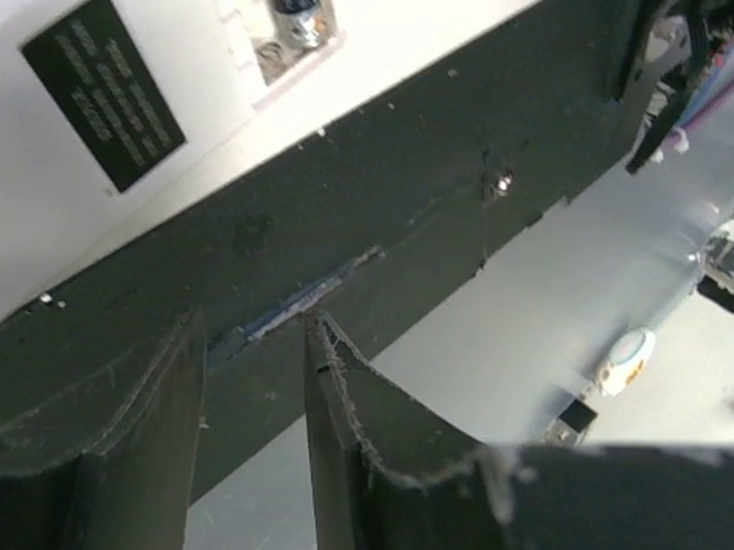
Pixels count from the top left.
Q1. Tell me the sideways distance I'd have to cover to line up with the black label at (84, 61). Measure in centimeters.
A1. 2.7 centimeters left

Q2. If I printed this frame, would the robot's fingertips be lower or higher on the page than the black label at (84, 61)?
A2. lower

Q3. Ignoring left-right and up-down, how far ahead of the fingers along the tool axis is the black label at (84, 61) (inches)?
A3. approx. 0.5 inches

